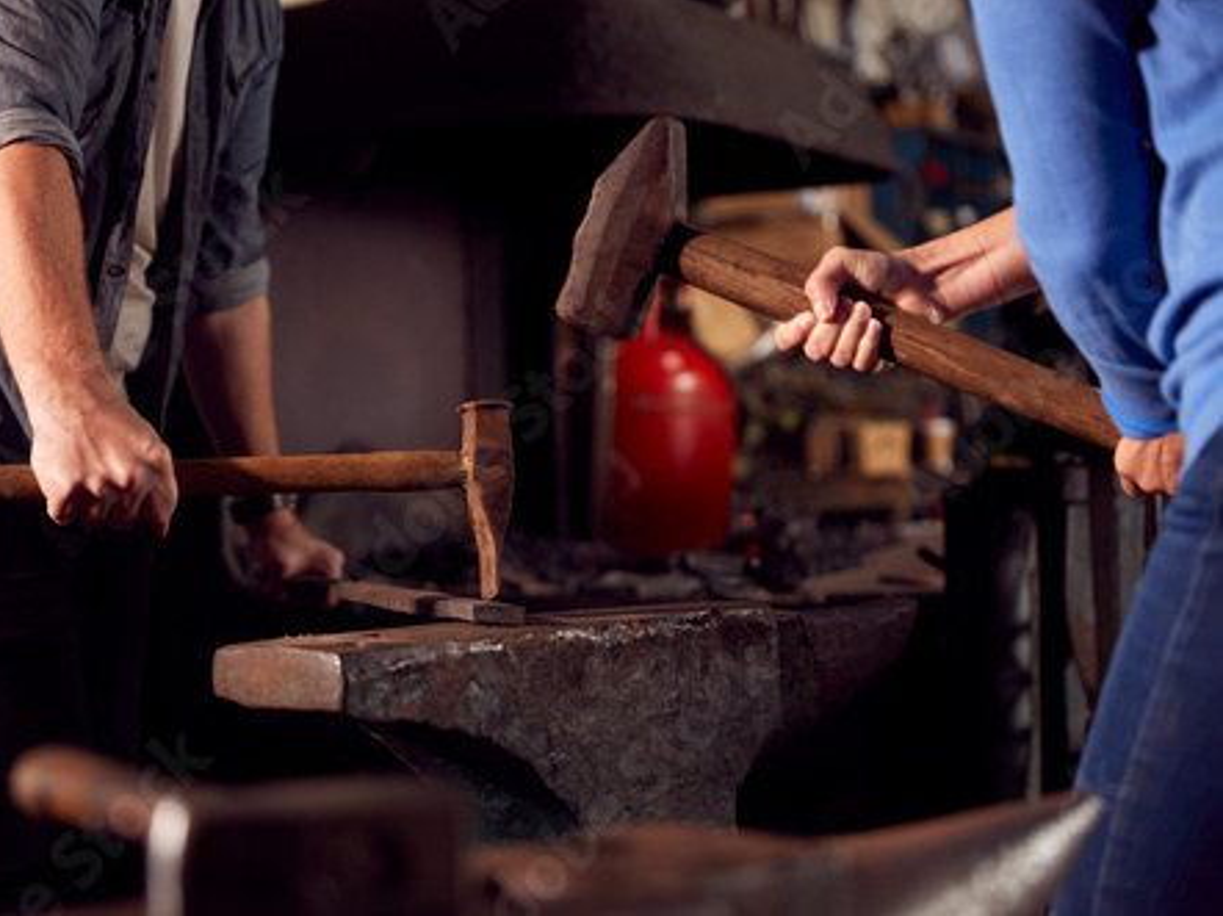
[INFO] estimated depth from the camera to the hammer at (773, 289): 144.2 centimetres.
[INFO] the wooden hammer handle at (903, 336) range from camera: 140.4 centimetres.
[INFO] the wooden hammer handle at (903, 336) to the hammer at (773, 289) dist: 10.3 centimetres.
